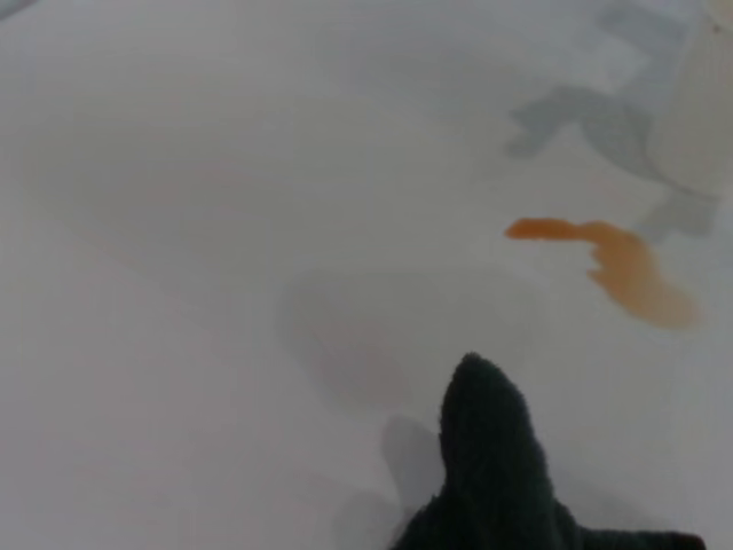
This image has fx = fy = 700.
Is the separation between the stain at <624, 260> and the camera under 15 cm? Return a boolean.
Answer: false
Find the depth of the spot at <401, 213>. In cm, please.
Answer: Somewhere near 31 cm.
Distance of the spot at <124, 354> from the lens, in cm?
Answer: That's 24 cm.
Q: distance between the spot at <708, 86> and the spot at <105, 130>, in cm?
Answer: Looks like 26 cm.
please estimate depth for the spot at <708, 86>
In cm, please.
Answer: Maybe 30 cm.
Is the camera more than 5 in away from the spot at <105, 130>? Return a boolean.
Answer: true
